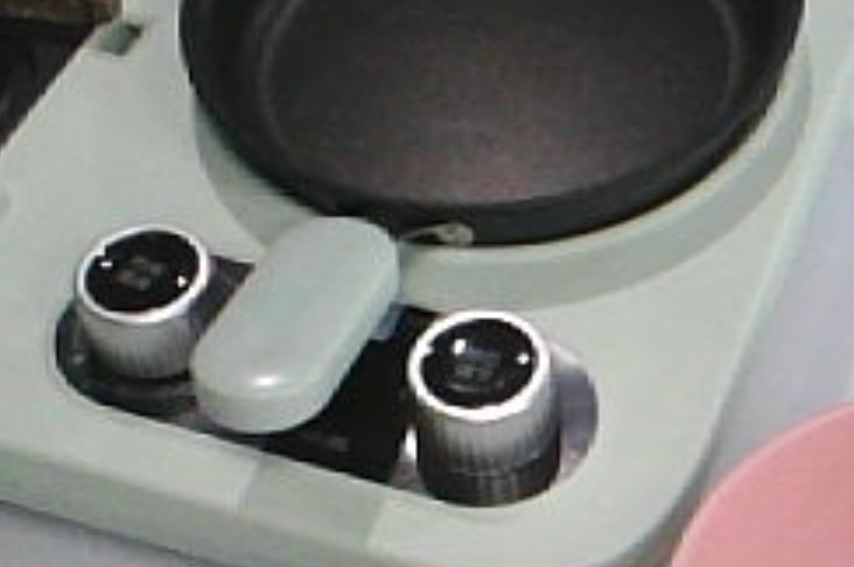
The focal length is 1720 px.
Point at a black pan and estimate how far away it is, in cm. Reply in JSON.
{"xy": [484, 19], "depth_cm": 48.2}
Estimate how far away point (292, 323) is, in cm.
36.1
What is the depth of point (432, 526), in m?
0.374
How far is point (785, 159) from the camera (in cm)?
43.7
